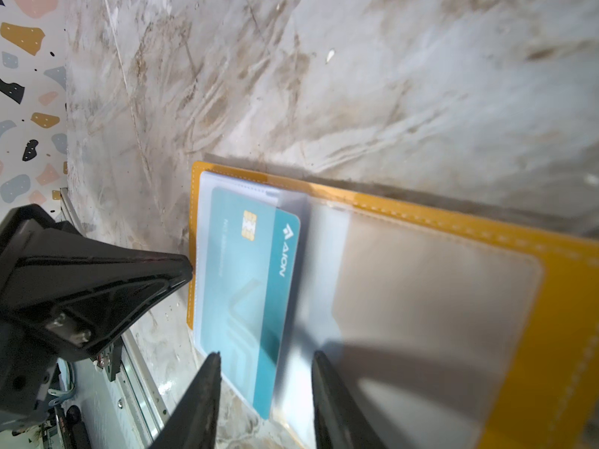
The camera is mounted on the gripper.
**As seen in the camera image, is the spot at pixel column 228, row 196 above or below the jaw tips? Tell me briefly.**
In the camera image, the spot at pixel column 228, row 196 is above the jaw tips.

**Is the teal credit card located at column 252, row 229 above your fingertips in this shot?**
Yes.

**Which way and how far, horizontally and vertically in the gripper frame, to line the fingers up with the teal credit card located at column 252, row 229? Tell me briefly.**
It's 0.4cm left and 3.8cm up.

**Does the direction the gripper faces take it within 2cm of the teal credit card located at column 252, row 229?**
no

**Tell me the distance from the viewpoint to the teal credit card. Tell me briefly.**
Roughly 10.4cm from the viewpoint.

